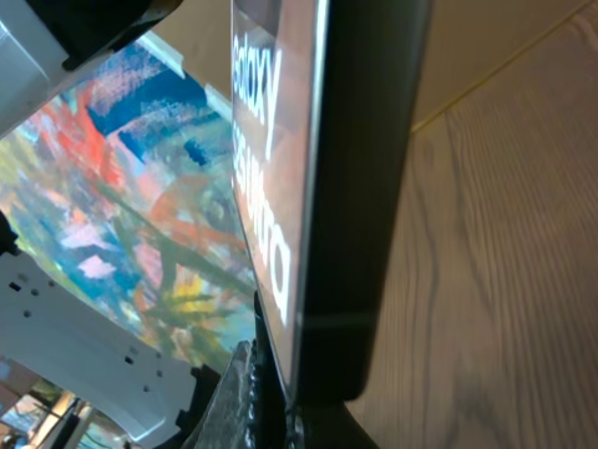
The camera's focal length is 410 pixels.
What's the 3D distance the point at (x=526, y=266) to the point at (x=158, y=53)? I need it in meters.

0.696

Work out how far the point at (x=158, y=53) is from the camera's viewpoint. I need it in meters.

0.744

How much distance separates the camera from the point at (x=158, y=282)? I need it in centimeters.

126.0

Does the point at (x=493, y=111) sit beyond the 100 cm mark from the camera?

no

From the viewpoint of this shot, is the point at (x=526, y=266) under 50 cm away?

yes

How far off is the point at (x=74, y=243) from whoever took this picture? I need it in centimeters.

121.1

